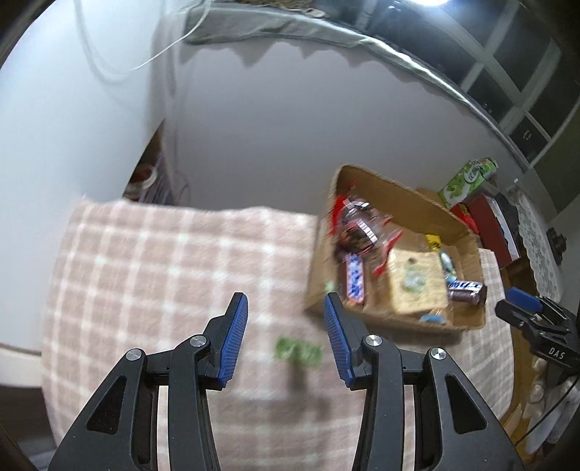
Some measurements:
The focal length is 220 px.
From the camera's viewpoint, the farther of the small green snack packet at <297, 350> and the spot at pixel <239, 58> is the spot at pixel <239, 58>.
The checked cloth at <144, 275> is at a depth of 197mm.
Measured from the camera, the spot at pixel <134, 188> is 508mm away.
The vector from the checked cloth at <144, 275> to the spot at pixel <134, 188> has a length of 452mm.
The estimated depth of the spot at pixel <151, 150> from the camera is 565mm.
